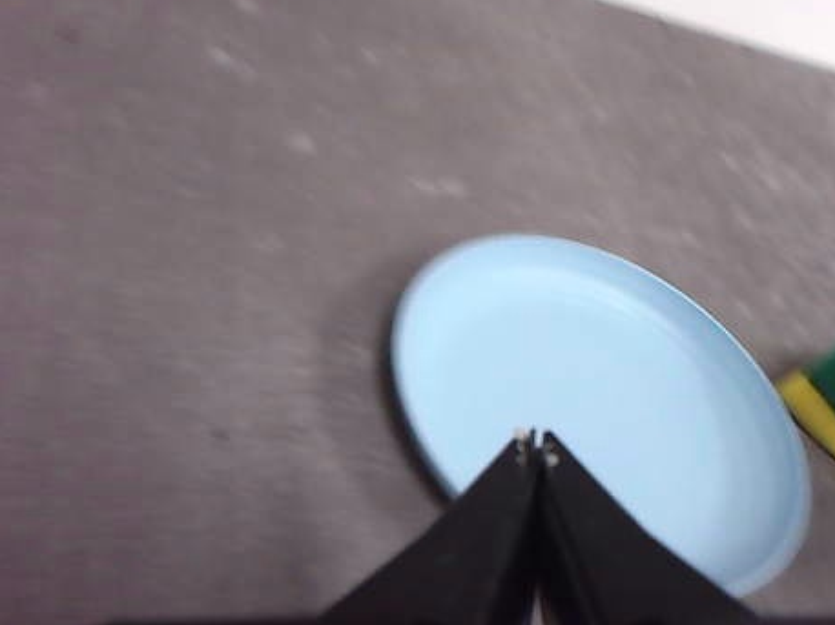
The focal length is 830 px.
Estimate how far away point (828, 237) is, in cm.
64.4
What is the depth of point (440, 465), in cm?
32.1
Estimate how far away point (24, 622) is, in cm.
23.5
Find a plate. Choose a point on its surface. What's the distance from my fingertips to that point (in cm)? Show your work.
Where the fingertips would meet: at (534, 460), depth ≈ 13.3 cm
Plate: at (518, 332), depth ≈ 40.5 cm
Ahead = object depth − fingertip depth = 40.5 − 13.3 = 27.2 cm
Right of the fingertips ≈ -0.8 cm
Down from the fingertips ≈ -0.7 cm
Total distance = √(ahead² + right² + down²) = √(27.2² + (-0.8)² + (-0.7)²) = 27.2 cm
